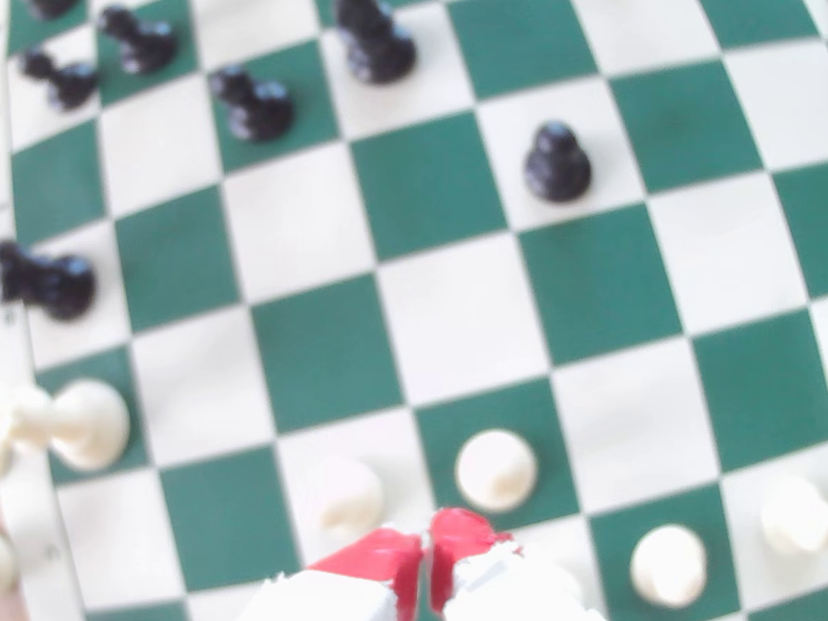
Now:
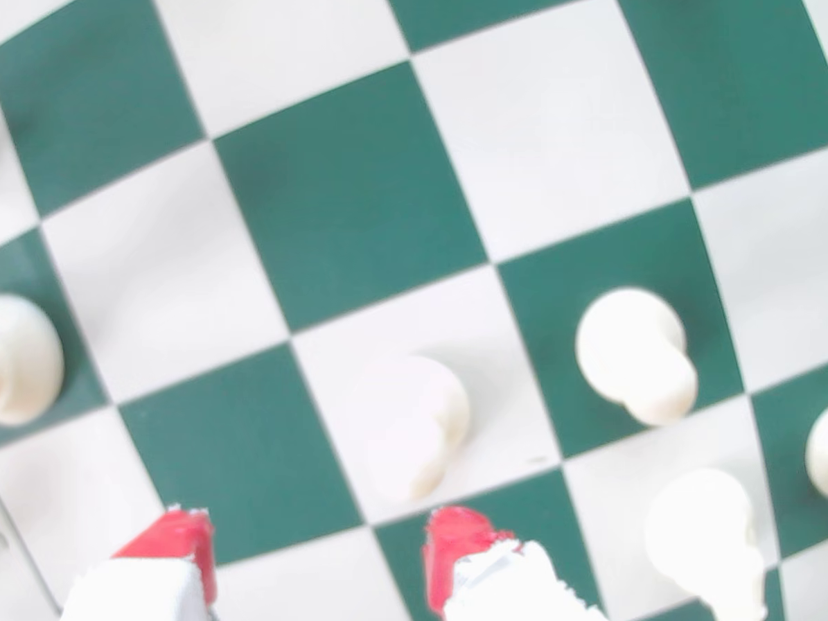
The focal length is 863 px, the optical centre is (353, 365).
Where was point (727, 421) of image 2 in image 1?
[567, 532]
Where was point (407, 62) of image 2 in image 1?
[373, 272]
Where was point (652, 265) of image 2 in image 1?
[517, 417]
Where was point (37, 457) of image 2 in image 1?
[96, 496]
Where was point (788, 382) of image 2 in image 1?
[620, 508]
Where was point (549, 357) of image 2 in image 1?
[440, 472]
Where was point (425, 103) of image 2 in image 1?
[382, 300]
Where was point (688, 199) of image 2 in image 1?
[547, 375]
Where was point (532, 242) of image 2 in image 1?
[437, 395]
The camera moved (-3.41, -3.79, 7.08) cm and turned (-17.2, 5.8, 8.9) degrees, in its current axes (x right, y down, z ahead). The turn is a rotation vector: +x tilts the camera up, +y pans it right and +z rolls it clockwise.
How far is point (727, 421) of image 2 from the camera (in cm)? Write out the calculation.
Same point in image 1: (567, 532)
Lens distortion: too large to triangulate
Depth ~ 14.0 cm
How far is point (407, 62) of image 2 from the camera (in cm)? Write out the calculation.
Same point in image 1: (373, 272)
Lens distortion: too large to triangulate
Depth ~ 13.3 cm
